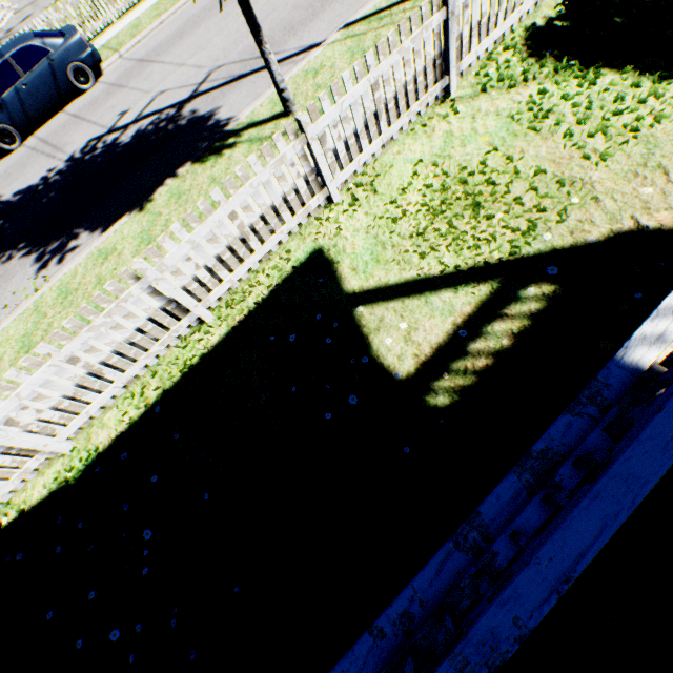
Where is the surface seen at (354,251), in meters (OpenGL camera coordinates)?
(0.24, 1.12, -4.46)

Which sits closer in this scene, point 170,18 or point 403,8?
point 403,8

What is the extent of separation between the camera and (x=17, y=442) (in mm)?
3932

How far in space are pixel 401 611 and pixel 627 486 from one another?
56.7 inches

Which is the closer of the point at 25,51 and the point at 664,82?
the point at 664,82

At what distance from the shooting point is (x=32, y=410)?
12.9 ft

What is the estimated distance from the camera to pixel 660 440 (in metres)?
1.03

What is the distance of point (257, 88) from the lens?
7375 mm

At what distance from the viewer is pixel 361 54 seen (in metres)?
6.39

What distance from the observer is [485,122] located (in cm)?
473

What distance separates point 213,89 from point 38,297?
6.04m

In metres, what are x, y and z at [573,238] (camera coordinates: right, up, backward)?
(2.53, 1.05, -3.59)

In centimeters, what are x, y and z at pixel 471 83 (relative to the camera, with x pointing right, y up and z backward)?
(208, 390, -518)

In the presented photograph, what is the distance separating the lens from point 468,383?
129 inches

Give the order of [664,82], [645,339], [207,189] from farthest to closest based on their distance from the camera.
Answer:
[207,189] → [664,82] → [645,339]

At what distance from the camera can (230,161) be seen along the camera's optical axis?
6211 mm

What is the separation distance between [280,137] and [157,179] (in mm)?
4494

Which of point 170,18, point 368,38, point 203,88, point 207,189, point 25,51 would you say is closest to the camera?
point 207,189

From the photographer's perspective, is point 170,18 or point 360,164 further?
point 170,18

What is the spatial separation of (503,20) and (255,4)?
25.7 feet

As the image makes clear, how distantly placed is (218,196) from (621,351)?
3.97m

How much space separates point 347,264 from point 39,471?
4.95m

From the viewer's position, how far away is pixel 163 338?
4.48 metres
